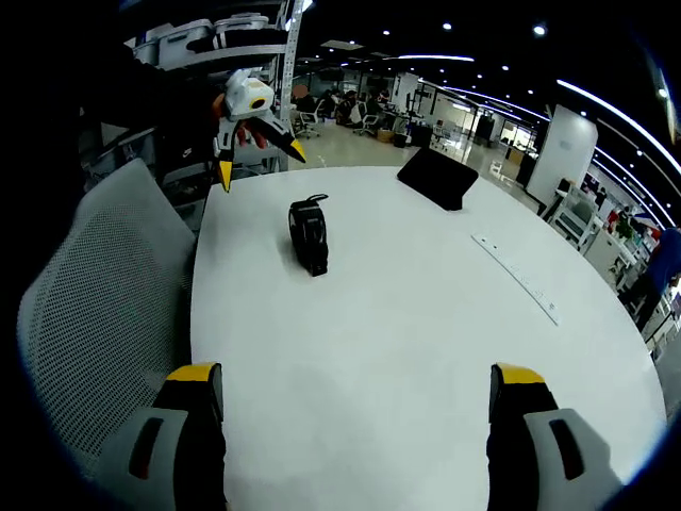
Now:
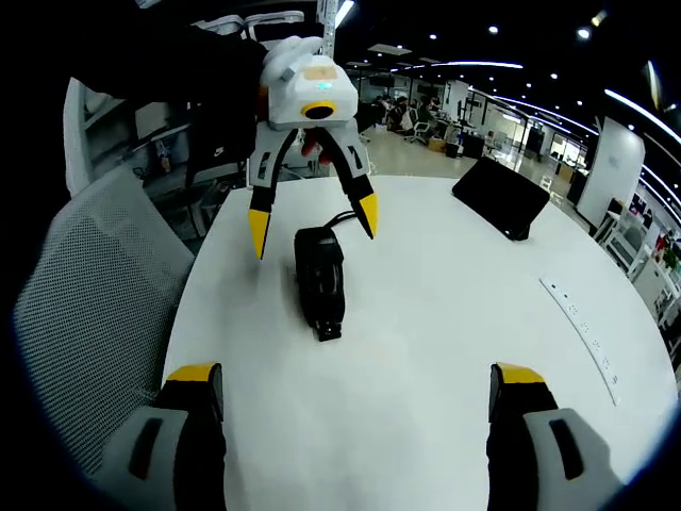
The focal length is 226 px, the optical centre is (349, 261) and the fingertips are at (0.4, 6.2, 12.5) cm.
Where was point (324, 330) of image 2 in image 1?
[315, 267]
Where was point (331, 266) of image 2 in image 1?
[319, 221]
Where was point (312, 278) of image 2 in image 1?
[307, 231]
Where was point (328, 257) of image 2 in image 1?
[315, 217]
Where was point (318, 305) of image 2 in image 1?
[311, 250]
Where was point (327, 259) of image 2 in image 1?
[315, 218]
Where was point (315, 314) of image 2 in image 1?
[308, 258]
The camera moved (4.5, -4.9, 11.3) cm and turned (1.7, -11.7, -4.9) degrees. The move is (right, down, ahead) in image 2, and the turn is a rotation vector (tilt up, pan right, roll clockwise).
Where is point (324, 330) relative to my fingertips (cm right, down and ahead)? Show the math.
Same point in image 1: (315, 267)
Lens distortion: small
Without the rotation = (315, 267) rotated by (-1.7, 11.7, 4.9) degrees = (361, 273)
Disparity in y = 273 − 330 = -57 px
Pixels from centre = 273 − 261 = 12 px
Depth = (focal length × move down − pixels from centre × move ahead) ÷ disparity = (226 × (-4.9) − 12 × 11.3) ÷ (-57) = (-1107.4 − 135.6) ÷ (-57) = -1243 ÷ (-57) = 21.8 cm
Right of the camera ≈ -2.5 cm
Down from the camera ≈ 6.9 cm
From the fingertips = (right, down, depth) − fingertips = (-2.5, 6.9, 21.8) − (0.4, 6.2, 12.5) = (-2.9, 0.7, 9.3) cm
Would the fingertips close on that exact spot? no
